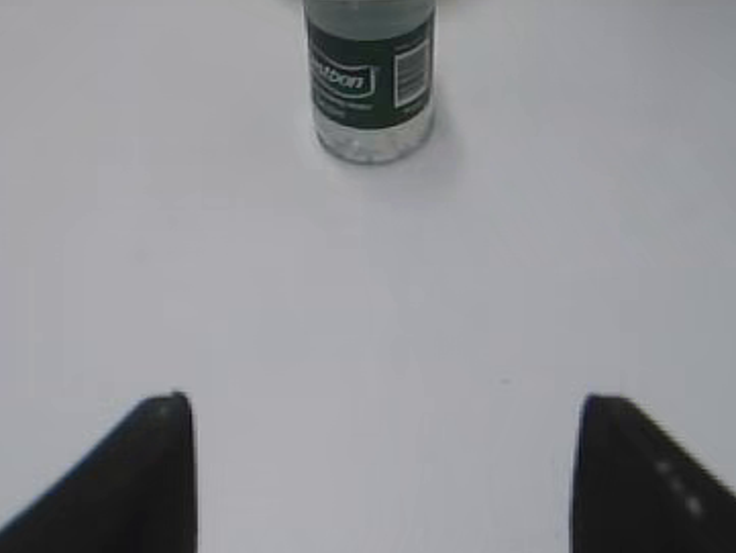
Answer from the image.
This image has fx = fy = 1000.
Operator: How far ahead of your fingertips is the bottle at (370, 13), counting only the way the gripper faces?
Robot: 31.1 cm
